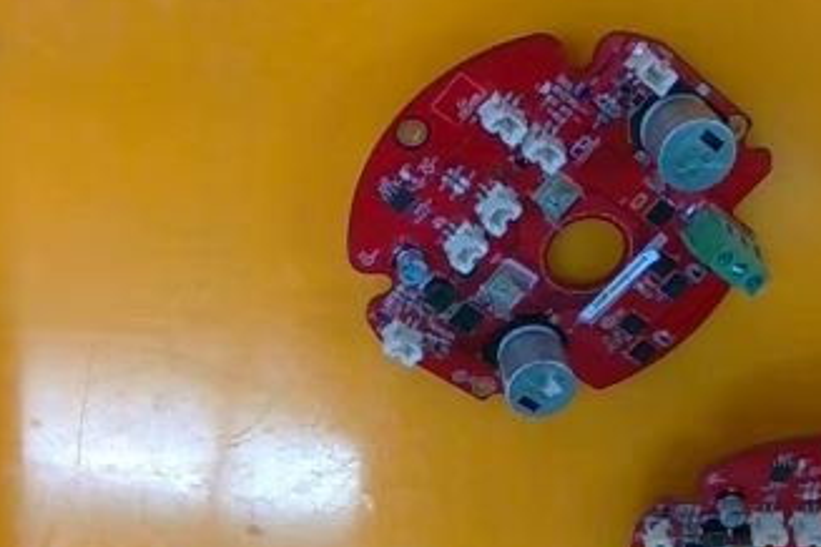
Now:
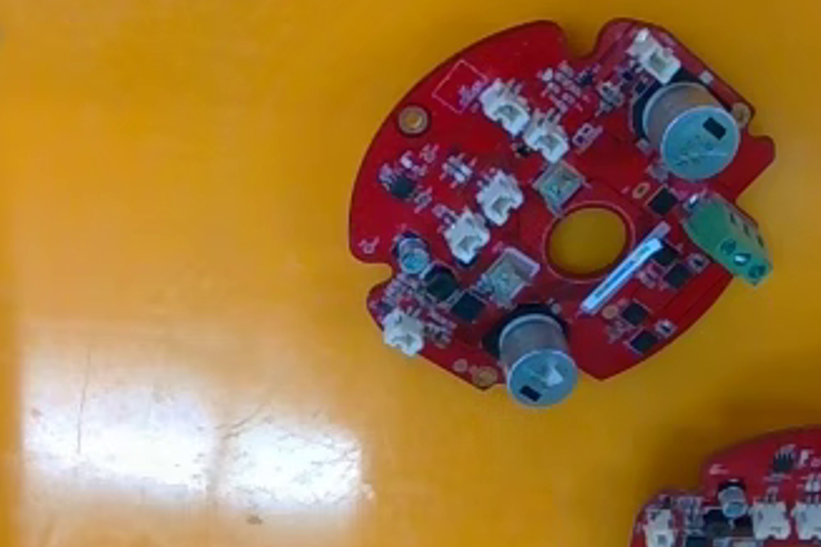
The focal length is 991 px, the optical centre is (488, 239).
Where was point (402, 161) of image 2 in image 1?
[401, 174]
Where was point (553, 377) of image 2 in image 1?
[552, 387]
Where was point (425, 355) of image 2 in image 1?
[424, 365]
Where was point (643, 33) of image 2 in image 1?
[641, 46]
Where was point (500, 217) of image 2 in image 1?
[499, 228]
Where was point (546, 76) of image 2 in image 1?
[544, 89]
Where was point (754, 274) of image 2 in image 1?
[751, 285]
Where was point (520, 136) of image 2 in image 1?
[519, 149]
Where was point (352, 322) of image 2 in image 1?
[352, 333]
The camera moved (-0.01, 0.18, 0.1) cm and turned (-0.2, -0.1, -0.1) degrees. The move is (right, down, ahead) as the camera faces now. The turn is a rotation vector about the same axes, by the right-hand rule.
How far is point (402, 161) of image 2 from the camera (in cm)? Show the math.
Match in image 1: (401, 174)
Lens distortion: small
Without the rotation = (401, 174) rotated by (0.2, 0.1, 0.1) degrees = (403, 170)
Disparity in y = 170 − 161 = 9 px, too small to triangulate
Depth ≈ 20.5 cm
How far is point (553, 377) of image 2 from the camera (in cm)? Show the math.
Match in image 1: (552, 387)
Lens distortion: small
Without the rotation = (552, 387) rotated by (0.2, 0.1, 0.1) degrees = (553, 384)
Disparity in y = 384 − 377 = 7 px, too small to triangulate
Depth ≈ 21.8 cm
